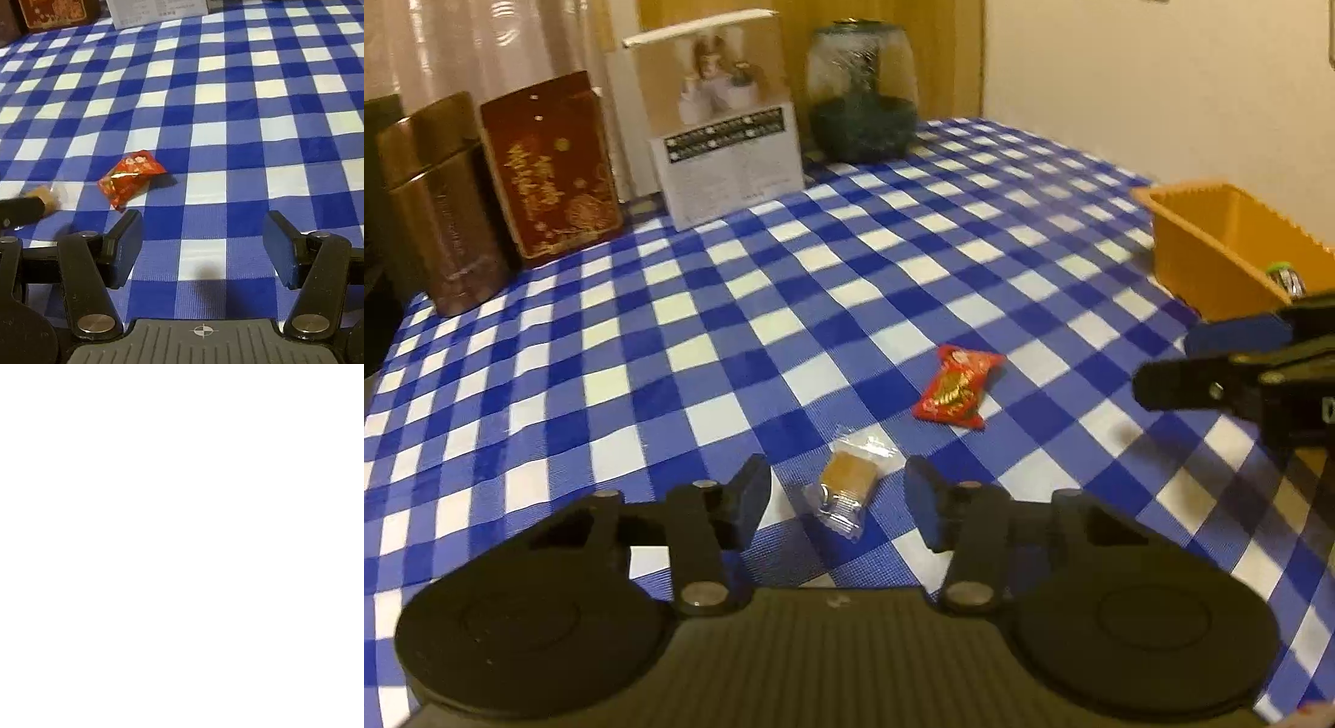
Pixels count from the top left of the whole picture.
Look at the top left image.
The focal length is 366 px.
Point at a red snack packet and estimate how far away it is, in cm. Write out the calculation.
Pixel: (130, 176)
Opposite edges: (106, 198), (154, 157)
Apparent size = sqrt((154 - 106)**2 + (198 - 157)**2) = 63 px
True size ~ 4.4 cm
Depth = focal length * true size / apparent size = 366 * 4.4 / 63 = 25.6 cm
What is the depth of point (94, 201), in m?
0.251
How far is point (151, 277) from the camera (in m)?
0.198
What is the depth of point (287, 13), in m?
0.437
